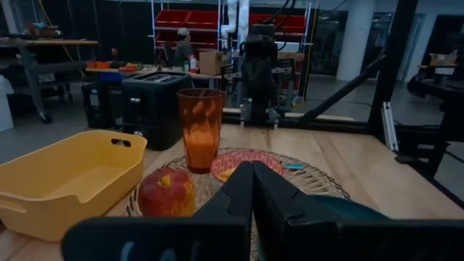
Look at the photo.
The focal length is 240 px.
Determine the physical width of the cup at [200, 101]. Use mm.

Approximately 71 mm.

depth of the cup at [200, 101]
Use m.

Maybe 0.415 m.

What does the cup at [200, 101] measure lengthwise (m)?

0.172 m or so.

